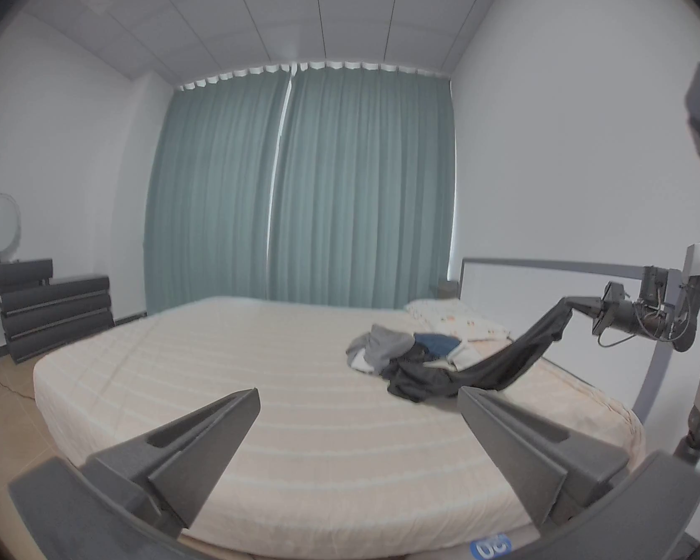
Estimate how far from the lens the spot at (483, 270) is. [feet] 4.3
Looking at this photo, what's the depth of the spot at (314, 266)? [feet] 6.4
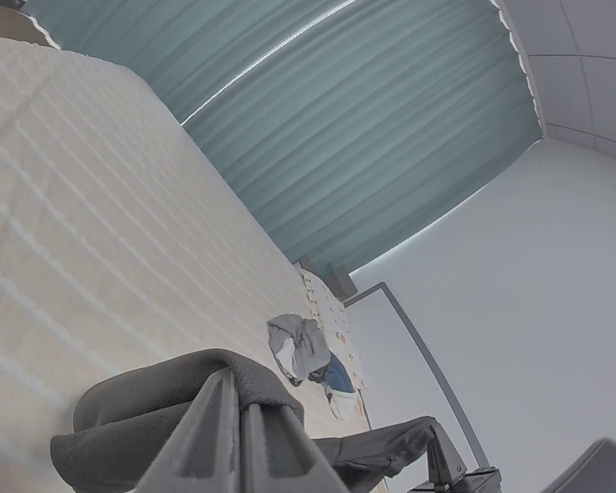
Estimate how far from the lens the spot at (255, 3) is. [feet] 4.0
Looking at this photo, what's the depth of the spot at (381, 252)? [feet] 7.2
